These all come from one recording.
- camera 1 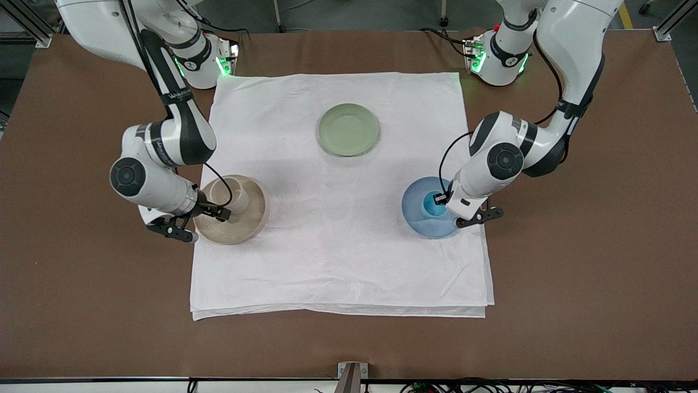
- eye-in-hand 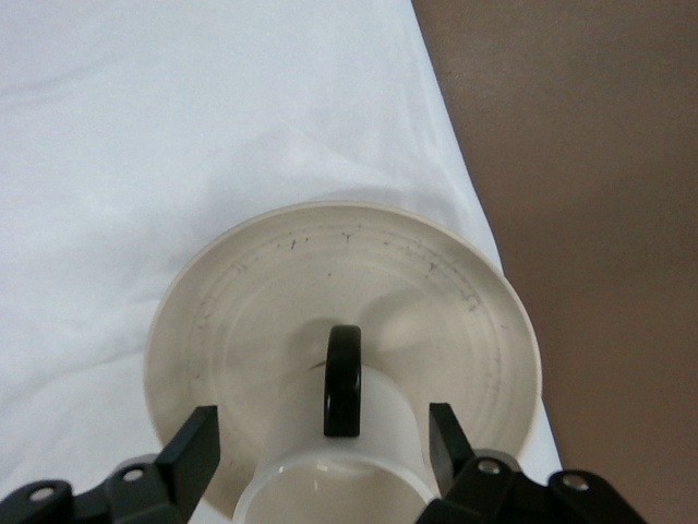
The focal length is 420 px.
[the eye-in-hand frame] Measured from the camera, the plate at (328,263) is 24.8 cm away.
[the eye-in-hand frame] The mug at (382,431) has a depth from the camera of 21.5 cm.
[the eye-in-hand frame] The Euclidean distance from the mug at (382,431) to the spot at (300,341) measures 7.6 cm.
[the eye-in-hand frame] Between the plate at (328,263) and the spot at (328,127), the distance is 7.6 cm.
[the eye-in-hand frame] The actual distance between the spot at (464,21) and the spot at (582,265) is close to 15.4 cm.
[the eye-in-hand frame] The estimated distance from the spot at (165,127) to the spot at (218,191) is 4.5 cm.
